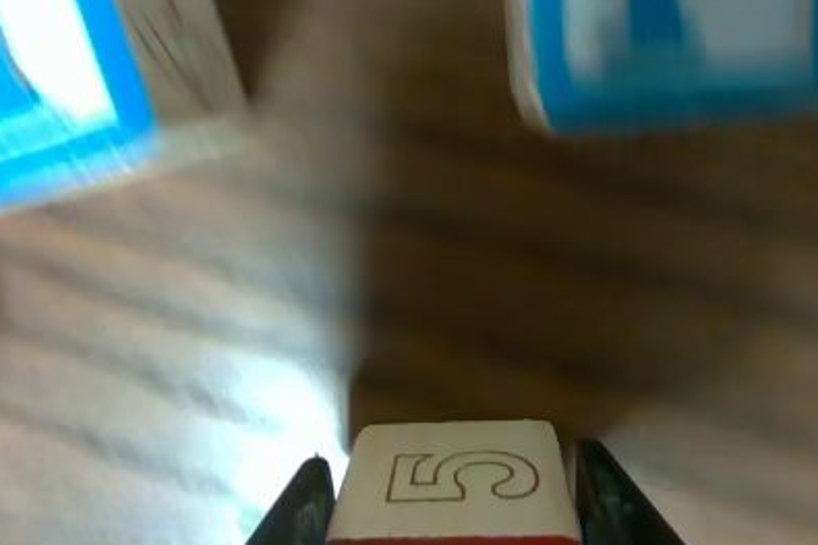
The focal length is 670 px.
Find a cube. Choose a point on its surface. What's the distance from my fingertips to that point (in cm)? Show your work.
Where the fingertips would meet: at (432, 511), depth ≈ 9.5 cm
Cube: at (452, 537), depth ≈ 7.4 cm
Ahead = object depth - fingertip depth = 7.4 - 9.5 = -2.1 cm
Right of the fingertips ≈ 0.2 cm
Down from the fingertips ≈ -0.5 cm
Straight-line distance = √(ahead² + right² + down²) = √((-2.1)² + 0.2² + (-0.5)²) = 2.2 cm
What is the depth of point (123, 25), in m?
0.065
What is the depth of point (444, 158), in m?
0.095
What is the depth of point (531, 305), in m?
0.100
